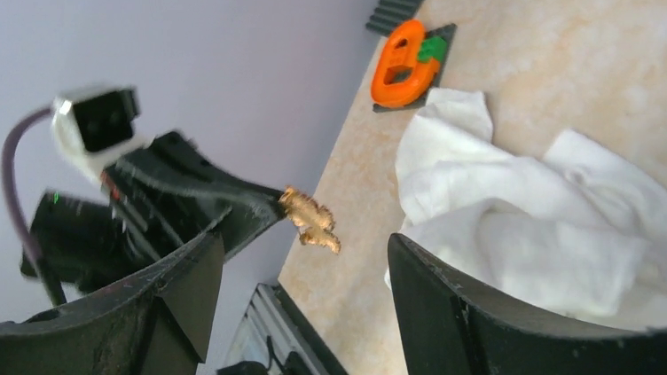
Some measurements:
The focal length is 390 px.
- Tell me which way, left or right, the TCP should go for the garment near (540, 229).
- Right.
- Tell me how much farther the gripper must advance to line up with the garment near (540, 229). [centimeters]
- ~6.8 cm.
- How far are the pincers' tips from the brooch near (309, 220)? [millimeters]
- ~62 mm.
